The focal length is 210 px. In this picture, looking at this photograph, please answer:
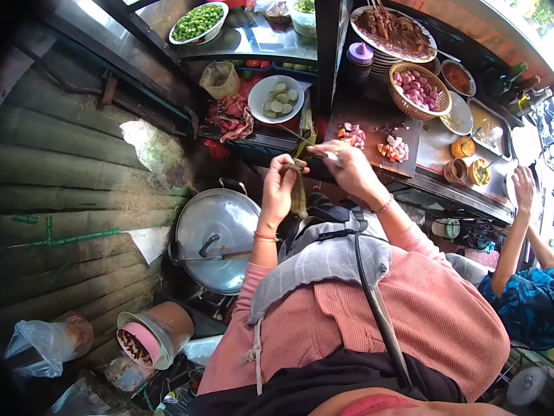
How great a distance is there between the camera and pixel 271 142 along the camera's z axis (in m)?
0.58

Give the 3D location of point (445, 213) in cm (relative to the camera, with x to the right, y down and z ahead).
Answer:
(94.8, 3.7, 92.1)

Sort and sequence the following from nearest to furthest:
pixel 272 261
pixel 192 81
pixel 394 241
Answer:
pixel 394 241 → pixel 272 261 → pixel 192 81

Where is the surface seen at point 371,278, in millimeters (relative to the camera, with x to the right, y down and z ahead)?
(102, 78, 207)

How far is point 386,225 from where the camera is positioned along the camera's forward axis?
334mm

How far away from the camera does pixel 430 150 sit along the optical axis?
0.50 meters

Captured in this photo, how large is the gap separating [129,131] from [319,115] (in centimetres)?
53.0

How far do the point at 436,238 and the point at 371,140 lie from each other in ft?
3.98

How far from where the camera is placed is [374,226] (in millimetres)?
458

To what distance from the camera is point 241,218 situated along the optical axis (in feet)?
2.14

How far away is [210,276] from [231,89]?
23.81 inches

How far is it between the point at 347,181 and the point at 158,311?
0.83 metres

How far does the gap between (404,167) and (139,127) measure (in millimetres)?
717

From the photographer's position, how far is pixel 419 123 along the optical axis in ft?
1.54

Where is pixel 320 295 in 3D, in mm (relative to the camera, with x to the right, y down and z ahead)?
(45, 92, 207)

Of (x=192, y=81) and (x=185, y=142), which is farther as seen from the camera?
(x=185, y=142)

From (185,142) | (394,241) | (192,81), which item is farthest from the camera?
(185,142)

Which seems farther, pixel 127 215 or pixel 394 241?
pixel 127 215

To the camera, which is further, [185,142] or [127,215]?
[185,142]

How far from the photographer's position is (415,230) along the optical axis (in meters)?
0.31

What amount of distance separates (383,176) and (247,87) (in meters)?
0.50

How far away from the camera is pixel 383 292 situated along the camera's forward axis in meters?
0.18

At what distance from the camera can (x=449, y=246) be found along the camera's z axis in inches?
47.51
